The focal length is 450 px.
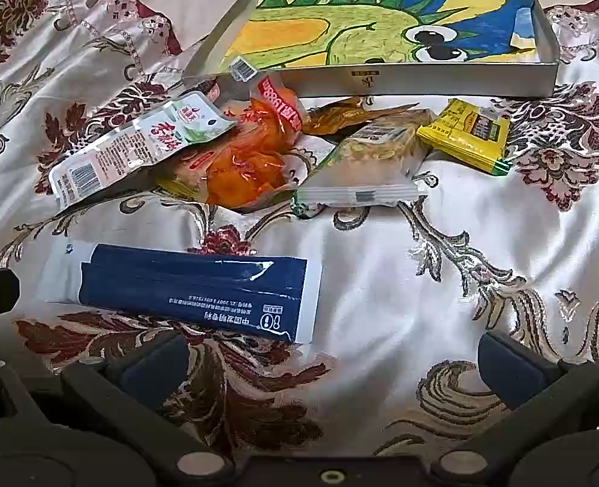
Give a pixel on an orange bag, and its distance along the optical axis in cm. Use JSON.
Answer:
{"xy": [250, 167], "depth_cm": 27.0}

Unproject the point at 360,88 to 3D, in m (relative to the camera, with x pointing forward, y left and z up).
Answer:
(0.371, -0.051, 0.134)

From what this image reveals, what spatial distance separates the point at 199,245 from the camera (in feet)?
0.836

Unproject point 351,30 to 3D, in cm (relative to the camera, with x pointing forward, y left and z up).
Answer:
(45.5, -5.4, 23.5)

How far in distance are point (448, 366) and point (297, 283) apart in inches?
3.41

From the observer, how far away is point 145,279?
0.239 meters

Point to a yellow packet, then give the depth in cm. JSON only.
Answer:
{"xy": [472, 134], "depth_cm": 26.3}

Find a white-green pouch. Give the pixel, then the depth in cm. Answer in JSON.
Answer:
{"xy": [137, 149], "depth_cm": 33.6}

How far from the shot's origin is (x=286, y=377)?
199 millimetres

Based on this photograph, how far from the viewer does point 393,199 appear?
210 mm

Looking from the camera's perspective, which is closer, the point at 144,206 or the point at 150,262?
the point at 150,262

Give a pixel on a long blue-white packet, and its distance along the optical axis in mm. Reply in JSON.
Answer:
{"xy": [190, 287], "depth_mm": 234}

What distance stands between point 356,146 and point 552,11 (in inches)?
13.51

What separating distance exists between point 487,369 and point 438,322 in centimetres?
9.0

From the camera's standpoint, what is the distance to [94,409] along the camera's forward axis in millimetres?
70

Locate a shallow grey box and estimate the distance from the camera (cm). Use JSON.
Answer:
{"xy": [418, 80], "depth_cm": 34.9}

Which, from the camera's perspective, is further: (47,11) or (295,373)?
(47,11)

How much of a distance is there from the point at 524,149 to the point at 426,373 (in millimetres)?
170

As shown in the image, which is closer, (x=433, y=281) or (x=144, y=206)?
(x=433, y=281)

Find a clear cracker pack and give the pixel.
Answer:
[364,173]

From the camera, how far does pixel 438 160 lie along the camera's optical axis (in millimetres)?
255

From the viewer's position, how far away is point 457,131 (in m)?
0.260

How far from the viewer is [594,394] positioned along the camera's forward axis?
2.79 inches
